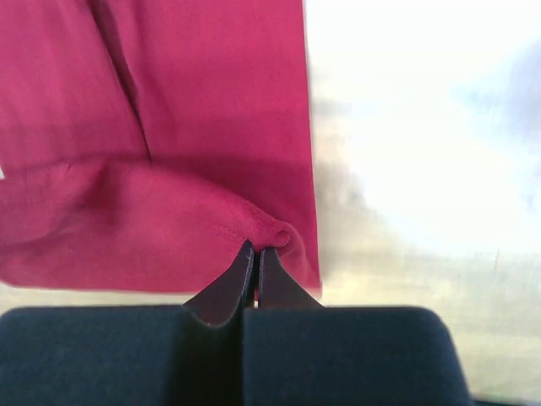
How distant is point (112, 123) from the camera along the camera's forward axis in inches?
9.04

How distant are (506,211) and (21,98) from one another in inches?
13.63

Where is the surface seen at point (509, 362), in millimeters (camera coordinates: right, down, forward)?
(195, 130, 271)

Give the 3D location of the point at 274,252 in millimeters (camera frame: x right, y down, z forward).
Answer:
(1, 19, 130)

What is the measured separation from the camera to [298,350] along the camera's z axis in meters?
0.031

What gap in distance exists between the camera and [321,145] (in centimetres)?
22.2

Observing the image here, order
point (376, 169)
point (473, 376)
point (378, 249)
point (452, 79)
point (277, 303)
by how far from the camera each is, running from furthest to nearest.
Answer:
point (473, 376) → point (378, 249) → point (376, 169) → point (452, 79) → point (277, 303)

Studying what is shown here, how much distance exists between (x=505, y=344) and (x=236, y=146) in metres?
0.264

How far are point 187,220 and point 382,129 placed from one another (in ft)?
0.477

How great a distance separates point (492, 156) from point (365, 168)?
79 mm

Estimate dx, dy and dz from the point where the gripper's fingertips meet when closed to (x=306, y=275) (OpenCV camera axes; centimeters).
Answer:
(3.1, 3.3, 9.9)

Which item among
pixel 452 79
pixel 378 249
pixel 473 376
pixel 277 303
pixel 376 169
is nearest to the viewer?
pixel 277 303

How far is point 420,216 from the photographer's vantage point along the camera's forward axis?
0.762 ft

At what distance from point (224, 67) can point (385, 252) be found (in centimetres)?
17.1

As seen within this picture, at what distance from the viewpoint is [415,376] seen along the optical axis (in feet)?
0.097

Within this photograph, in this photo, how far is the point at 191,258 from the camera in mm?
246

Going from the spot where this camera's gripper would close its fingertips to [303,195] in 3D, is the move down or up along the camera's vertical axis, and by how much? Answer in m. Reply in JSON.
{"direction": "up", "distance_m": 0.026}

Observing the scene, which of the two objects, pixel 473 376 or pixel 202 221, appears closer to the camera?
pixel 202 221

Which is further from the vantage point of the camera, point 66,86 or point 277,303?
point 66,86

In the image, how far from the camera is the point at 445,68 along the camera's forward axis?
19.4 centimetres

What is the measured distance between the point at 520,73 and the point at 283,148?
0.474 ft

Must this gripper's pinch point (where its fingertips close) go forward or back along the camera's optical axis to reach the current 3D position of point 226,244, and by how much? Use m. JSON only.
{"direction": "forward", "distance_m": 0.084}

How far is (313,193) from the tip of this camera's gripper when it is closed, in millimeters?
93

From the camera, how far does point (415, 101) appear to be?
20.3cm

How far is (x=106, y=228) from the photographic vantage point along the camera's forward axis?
252 millimetres

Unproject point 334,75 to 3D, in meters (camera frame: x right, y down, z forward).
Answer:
(0.038, -0.080, 0.204)

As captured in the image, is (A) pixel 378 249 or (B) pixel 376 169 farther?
(A) pixel 378 249
